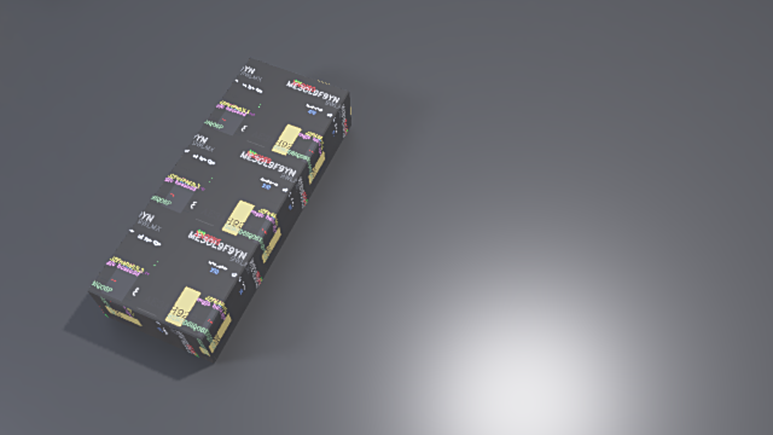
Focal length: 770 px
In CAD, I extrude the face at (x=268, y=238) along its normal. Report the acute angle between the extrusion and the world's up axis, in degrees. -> About 88 degrees.
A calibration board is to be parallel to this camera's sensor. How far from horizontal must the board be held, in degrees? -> About 31 degrees.
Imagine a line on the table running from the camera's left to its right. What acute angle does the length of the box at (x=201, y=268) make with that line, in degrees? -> About 67 degrees.
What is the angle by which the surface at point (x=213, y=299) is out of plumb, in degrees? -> About 90 degrees.
